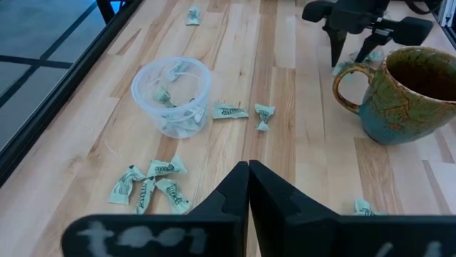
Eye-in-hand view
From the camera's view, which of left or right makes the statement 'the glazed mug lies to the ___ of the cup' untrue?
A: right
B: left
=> B
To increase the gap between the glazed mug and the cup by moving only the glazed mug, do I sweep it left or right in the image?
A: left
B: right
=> B
